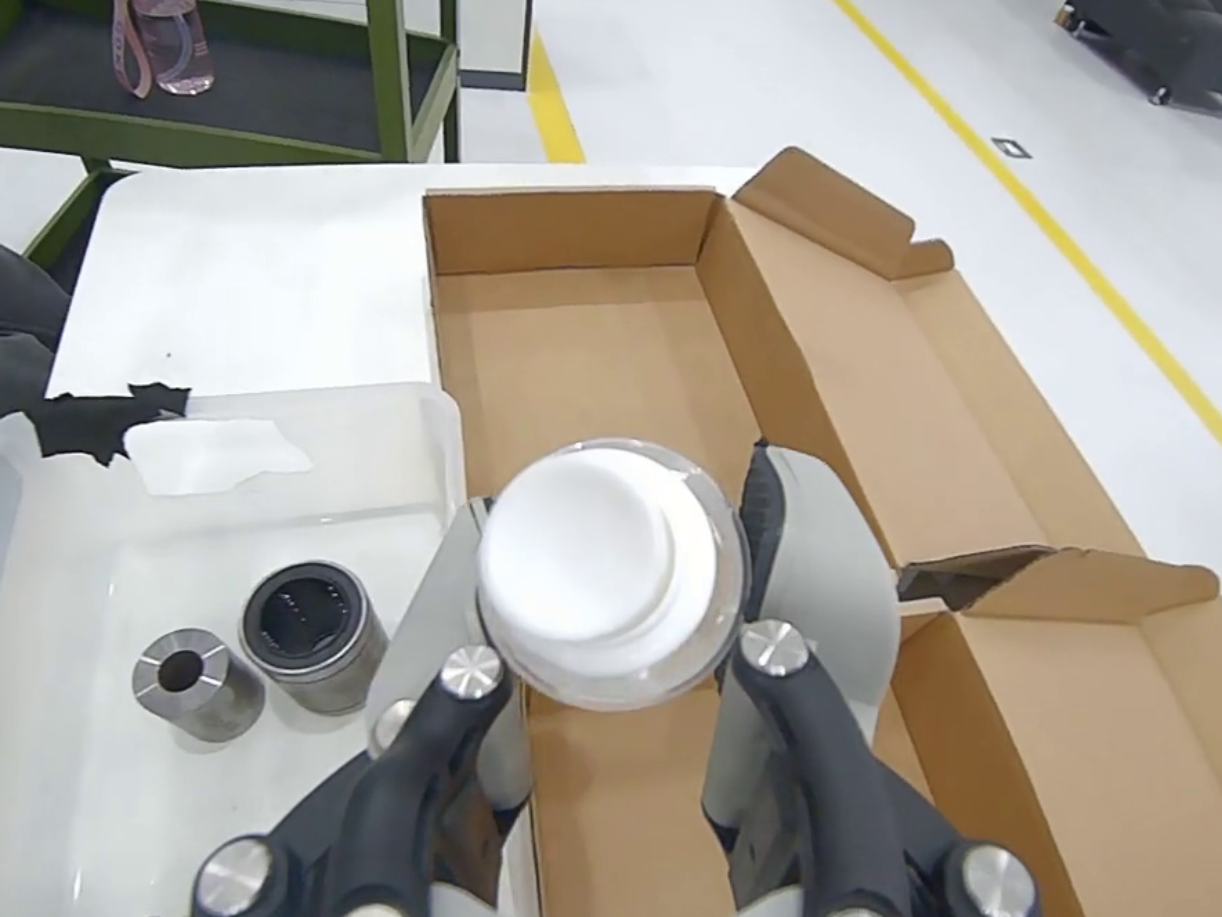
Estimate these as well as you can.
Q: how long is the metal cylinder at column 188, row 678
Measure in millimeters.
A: 57 mm.
